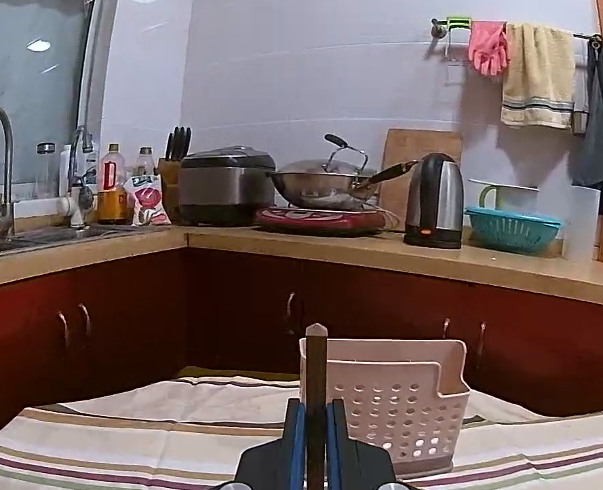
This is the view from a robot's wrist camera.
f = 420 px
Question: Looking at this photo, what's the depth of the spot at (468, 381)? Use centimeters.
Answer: About 79.5 centimeters.

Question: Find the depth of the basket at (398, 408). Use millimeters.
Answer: Maybe 385 millimeters.

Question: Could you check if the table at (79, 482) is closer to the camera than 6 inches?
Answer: No.

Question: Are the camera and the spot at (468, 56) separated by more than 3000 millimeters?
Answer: No.

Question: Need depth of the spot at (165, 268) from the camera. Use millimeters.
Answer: Close to 1024 millimeters.

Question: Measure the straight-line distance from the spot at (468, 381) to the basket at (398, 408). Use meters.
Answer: I get 0.497 meters.

